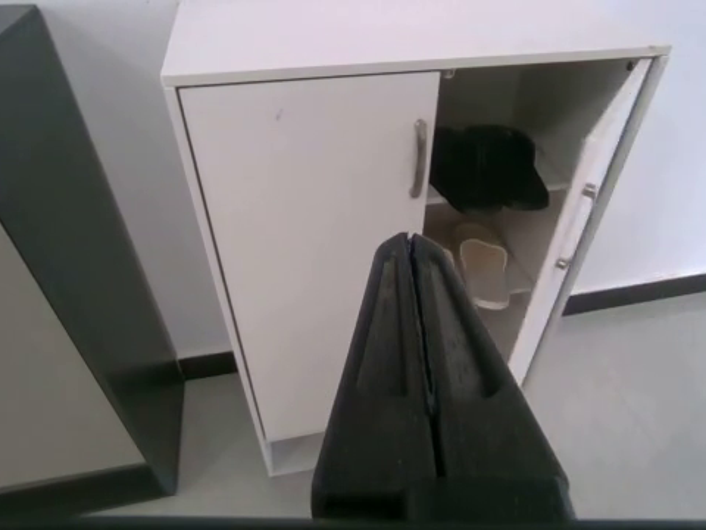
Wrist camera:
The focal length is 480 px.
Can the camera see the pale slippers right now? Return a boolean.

true

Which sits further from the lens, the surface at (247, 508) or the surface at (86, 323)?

The surface at (247, 508) is more distant.

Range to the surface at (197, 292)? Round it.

The surface at (197, 292) sits about 0.96 metres away.

